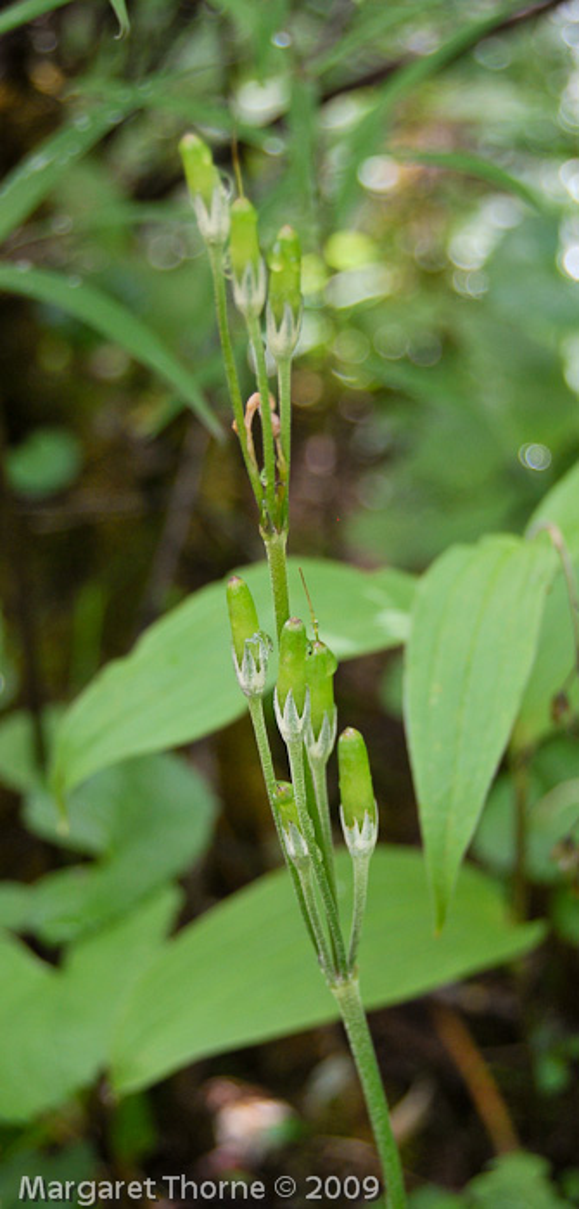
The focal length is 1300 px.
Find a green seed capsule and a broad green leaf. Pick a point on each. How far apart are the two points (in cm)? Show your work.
Green seed capsule: pixel (355, 779), depth ≈ 11.1 cm
Broad green leaf: pixel (282, 972), depth ≈ 17.4 cm
Offset across the image ≈ 3.5 cm
Depth offset = 17.4 − 11.1 = 6.3 cm
Distance = √(offset across the image² + depth offset²) = √(3.5² + 6.3²) = 7.2 cm
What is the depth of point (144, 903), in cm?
19.5
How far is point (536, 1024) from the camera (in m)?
0.20
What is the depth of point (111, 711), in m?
0.16
